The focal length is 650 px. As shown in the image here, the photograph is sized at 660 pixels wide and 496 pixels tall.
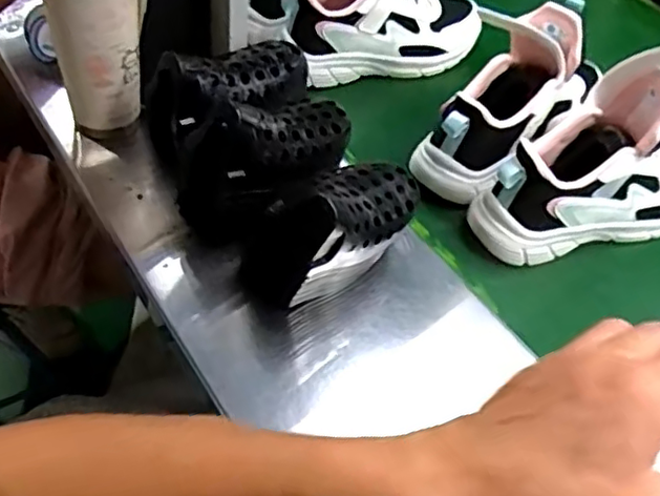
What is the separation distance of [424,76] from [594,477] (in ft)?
1.981

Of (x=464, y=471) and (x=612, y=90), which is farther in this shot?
(x=612, y=90)

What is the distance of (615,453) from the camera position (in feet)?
0.808

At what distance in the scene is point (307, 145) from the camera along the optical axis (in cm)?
51.1

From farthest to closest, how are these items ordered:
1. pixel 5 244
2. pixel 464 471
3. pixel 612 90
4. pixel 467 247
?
1. pixel 5 244
2. pixel 467 247
3. pixel 612 90
4. pixel 464 471

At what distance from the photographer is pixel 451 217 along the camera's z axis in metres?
0.650

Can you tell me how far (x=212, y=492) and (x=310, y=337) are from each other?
28.7cm

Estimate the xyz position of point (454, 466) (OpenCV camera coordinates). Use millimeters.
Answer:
(48, 85, 255)

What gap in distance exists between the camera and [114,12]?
511mm

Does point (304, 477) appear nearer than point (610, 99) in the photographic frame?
Yes

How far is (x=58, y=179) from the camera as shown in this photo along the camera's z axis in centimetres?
78.5

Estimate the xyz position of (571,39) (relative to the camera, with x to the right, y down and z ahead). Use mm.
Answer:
(212, -185, 617)

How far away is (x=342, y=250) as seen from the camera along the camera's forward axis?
46.2 centimetres

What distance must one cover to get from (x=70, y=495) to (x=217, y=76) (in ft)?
1.208

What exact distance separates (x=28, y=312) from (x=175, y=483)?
904 millimetres

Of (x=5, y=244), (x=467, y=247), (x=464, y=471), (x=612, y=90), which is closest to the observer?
(x=464, y=471)

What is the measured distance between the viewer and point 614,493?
24.2cm

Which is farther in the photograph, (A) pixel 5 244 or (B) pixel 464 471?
(A) pixel 5 244

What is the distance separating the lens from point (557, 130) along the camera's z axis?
598mm

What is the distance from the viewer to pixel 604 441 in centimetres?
24.8

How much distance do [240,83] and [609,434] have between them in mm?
412

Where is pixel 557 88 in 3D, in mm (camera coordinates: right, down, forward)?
(204, -144, 625)

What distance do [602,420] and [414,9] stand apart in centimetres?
58.7
